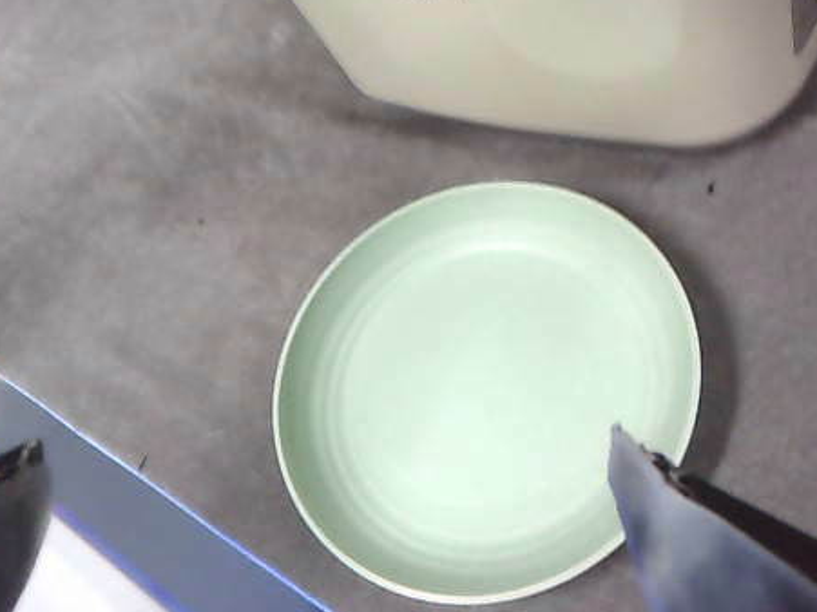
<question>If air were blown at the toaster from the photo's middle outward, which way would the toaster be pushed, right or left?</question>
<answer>Right.</answer>
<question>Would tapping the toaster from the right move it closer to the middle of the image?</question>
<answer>Yes.</answer>
